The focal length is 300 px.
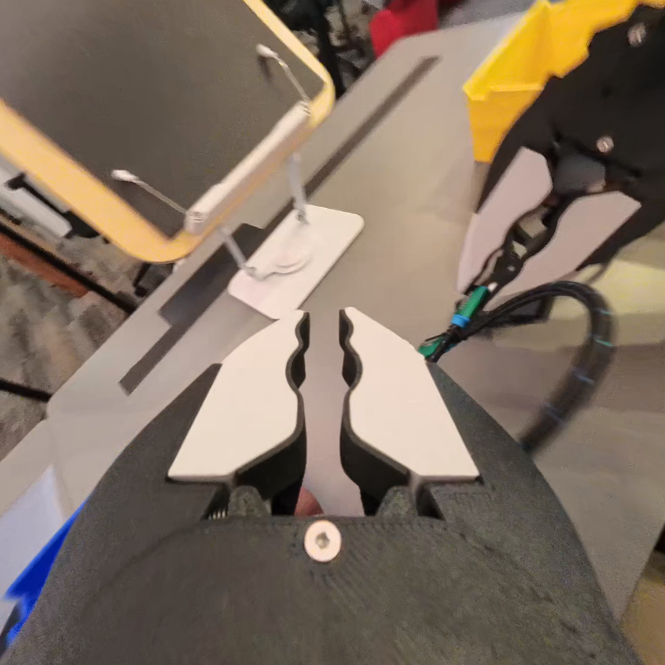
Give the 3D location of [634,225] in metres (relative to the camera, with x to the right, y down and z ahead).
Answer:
(0.161, -0.057, 0.162)

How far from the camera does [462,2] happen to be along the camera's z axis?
8.250ft

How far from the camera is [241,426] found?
0.238 ft

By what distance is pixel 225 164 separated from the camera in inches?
13.47

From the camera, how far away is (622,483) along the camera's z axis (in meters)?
0.231

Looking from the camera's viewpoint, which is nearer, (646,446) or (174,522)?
(174,522)

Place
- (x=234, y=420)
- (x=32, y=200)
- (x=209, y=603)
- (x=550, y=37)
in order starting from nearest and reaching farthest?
(x=209, y=603)
(x=234, y=420)
(x=550, y=37)
(x=32, y=200)

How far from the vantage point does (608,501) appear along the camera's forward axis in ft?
0.750

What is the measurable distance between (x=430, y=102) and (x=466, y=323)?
0.596 m

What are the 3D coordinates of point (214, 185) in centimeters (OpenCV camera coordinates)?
(-13.6, -16.9, 33.8)

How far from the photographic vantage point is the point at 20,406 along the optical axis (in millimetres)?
1831

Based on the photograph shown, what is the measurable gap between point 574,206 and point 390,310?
226 millimetres

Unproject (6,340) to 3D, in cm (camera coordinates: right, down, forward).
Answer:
(-271.8, 6.5, 239.5)

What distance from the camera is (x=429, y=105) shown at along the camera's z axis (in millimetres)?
594

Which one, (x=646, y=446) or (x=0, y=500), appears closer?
(x=646, y=446)

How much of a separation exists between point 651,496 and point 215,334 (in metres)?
0.515

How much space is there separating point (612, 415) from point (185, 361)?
1.723ft

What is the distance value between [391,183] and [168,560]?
0.568m

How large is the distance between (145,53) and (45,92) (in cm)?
11.2

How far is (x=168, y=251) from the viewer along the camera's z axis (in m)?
0.328

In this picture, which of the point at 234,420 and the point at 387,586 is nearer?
the point at 387,586

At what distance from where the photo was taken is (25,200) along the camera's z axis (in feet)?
9.036

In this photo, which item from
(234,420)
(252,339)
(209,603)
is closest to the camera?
(209,603)
